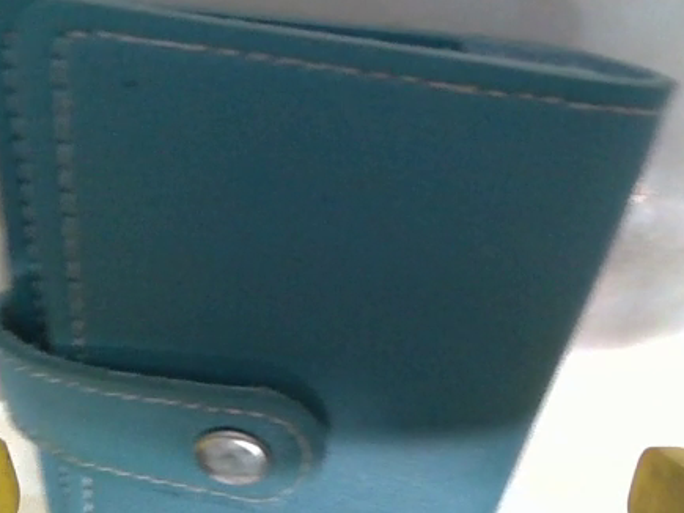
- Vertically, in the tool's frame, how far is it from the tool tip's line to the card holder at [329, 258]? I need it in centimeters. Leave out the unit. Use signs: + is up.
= 4.1
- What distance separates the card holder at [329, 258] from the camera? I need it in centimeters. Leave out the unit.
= 6.7
